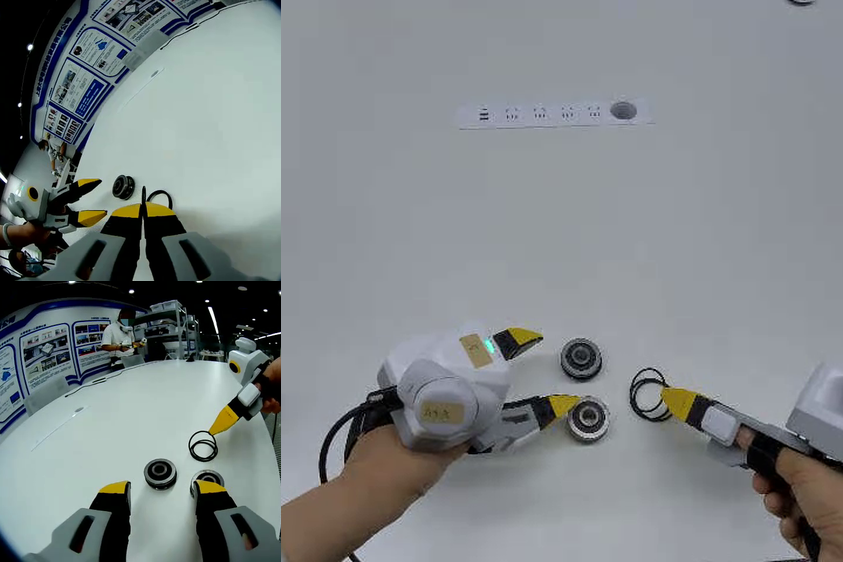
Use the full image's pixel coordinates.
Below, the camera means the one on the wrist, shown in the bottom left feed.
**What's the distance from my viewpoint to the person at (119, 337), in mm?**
1336 mm.

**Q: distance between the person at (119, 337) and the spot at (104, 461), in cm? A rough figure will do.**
163 cm.

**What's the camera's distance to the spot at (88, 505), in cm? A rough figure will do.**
14 cm.

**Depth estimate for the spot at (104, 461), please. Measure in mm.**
208 mm.

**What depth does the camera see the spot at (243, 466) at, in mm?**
131 mm.

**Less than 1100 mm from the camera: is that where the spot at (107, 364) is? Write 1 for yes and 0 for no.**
0

